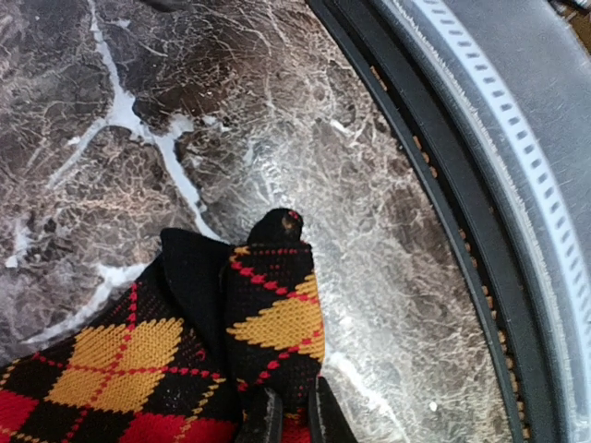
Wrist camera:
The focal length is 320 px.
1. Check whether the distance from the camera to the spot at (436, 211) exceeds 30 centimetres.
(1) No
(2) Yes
1
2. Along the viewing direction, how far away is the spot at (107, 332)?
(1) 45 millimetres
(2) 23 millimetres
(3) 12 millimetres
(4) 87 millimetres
4
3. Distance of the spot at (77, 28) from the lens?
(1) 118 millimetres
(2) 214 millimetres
1
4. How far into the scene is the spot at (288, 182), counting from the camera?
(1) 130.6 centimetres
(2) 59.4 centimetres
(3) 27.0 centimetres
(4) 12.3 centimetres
4
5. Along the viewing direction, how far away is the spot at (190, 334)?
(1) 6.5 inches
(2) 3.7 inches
2
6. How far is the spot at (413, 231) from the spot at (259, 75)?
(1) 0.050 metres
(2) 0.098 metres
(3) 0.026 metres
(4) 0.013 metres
2
